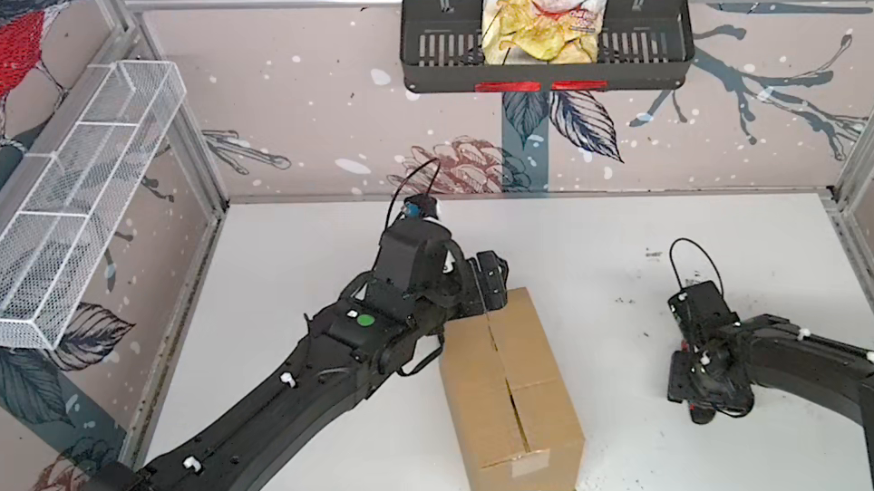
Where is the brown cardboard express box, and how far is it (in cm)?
(521, 432), 76.3 cm
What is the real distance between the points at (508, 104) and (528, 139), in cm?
8.9
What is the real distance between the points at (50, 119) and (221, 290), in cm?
38.7
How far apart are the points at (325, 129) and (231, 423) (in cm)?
77.1
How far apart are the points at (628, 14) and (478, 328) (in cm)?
49.3
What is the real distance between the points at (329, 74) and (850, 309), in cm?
94.0
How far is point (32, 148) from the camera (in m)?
0.791
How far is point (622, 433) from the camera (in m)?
0.938
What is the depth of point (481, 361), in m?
0.840
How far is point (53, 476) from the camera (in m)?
0.833
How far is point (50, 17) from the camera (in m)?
0.847
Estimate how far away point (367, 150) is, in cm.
120.9
